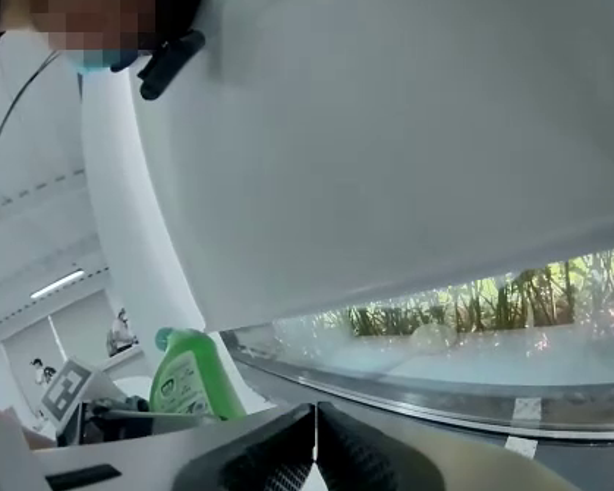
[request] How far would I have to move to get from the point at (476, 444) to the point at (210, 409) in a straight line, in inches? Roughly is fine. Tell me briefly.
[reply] Roughly 12 inches.
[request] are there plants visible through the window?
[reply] yes, you can see green plants outside the window.
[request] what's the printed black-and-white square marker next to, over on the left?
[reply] a green bottle
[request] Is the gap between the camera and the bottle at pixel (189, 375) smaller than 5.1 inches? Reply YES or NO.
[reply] NO
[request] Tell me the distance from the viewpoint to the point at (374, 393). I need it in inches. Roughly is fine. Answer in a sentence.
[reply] The camera is 14 inches from the point at (374, 393).
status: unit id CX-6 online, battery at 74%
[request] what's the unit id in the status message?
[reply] CX-6
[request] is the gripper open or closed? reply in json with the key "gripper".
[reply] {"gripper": "closed"}
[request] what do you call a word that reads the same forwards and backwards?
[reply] it's called a palindrome.
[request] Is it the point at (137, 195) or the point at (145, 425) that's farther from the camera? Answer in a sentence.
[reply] The point at (137, 195) sits farther back.
